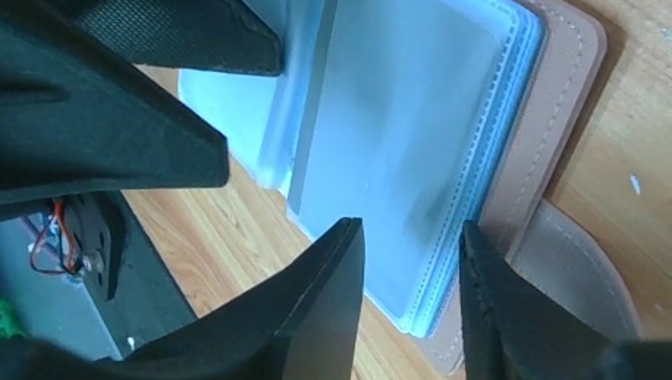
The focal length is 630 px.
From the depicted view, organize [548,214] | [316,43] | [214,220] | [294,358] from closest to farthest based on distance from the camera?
[294,358], [548,214], [316,43], [214,220]

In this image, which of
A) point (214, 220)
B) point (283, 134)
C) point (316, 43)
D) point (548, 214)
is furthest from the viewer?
point (214, 220)

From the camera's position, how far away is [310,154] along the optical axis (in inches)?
7.39

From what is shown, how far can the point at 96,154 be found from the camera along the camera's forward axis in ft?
0.479

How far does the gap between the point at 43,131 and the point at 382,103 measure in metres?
0.075

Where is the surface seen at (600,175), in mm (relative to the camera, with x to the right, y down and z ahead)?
(53, -3, 121)

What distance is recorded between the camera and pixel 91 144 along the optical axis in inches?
5.69

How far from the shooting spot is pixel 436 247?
0.155m

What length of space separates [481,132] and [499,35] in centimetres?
2.2

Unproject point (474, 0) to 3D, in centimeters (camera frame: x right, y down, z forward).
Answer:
(2.9, -3.9, 12.6)

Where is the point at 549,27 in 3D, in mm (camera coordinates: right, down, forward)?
(42, -32, 118)

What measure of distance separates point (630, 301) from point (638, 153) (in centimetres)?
3.1

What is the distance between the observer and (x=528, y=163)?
0.424 ft

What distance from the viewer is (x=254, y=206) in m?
0.246

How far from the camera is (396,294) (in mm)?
172

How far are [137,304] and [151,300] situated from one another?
0.021m

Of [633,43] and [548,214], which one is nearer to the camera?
[633,43]

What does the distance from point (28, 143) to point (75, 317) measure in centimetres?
40.4

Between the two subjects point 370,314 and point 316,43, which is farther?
point 370,314

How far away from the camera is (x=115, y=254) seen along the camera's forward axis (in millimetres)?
384

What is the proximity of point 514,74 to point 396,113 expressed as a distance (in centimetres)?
3.7

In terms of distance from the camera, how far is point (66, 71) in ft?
0.437
